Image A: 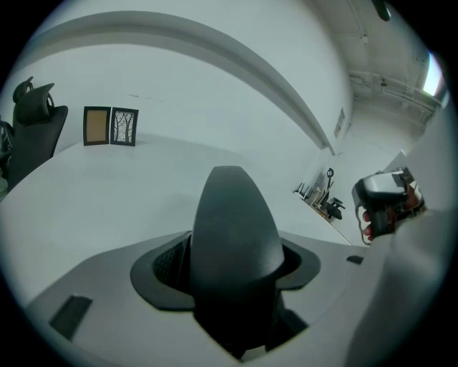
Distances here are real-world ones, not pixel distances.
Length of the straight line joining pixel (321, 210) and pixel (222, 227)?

204.9 cm

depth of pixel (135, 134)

33.2 cm

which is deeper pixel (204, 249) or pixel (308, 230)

pixel (308, 230)

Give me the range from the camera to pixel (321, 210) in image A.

139.3 cm

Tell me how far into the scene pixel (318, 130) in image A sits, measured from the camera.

110.0 cm

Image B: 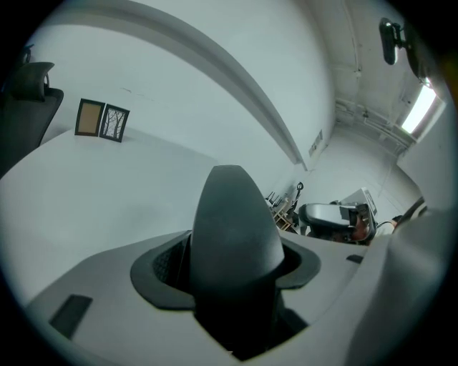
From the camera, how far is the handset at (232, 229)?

8.0 cm

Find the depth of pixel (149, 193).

25.8 cm

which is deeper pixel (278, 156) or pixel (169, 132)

pixel (278, 156)

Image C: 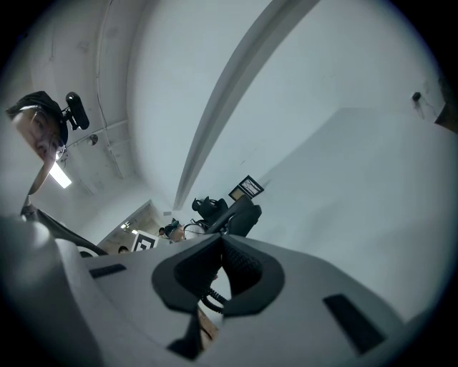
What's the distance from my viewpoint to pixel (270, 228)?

36.2 cm

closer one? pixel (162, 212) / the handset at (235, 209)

the handset at (235, 209)

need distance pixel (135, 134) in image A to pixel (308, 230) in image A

68.9 cm

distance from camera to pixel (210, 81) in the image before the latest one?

57.9 cm

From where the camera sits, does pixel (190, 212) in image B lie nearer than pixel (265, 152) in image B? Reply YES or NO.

YES

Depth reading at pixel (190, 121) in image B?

68.9 cm

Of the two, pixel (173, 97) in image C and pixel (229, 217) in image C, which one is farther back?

pixel (173, 97) in image C

